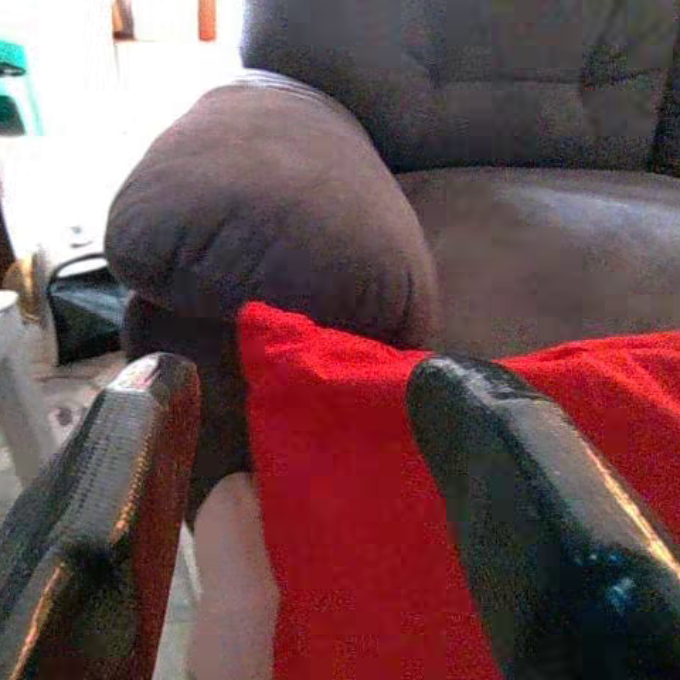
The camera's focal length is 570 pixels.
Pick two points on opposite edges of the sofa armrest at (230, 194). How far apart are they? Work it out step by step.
Actual size ≈ 24.1 cm
Edge pixels: (128, 181), (417, 219)
Apparent size = √((417 - 128)² + (219 - 181)²) = 291 px
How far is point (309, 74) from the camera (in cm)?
81.8
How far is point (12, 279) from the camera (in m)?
1.128
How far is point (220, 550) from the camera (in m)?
0.504
